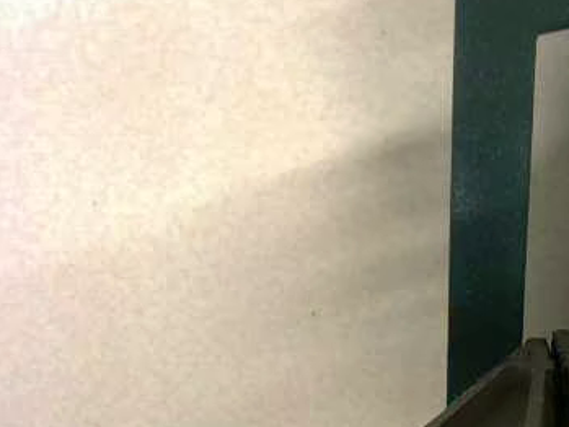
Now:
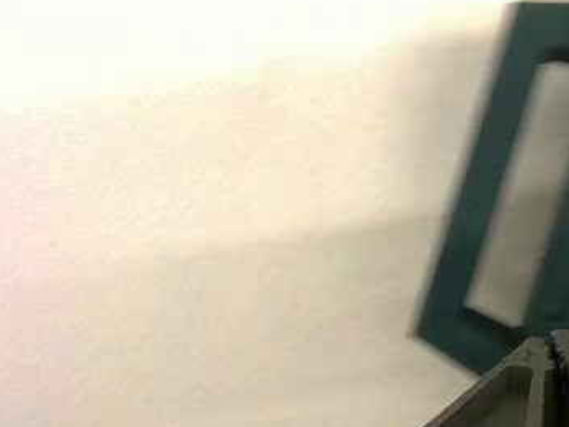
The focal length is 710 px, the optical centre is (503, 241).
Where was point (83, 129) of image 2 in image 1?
out of view
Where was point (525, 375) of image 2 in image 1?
on the gripper
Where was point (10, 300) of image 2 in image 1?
out of view
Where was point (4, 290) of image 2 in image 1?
out of view
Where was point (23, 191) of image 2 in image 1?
out of view
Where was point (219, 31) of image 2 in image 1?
out of view
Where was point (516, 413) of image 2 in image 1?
on the gripper
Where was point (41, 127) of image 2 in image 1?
out of view
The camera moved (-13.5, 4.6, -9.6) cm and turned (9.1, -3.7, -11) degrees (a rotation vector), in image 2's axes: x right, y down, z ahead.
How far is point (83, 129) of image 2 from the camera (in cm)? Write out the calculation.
Match in image 1: out of view, so can't triangulate
Depth by eye ≈ 32.6 cm
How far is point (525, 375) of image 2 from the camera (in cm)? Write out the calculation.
Match in image 1: it moves with the camera, so can't triangulate
Depth by eye ≈ 11.3 cm
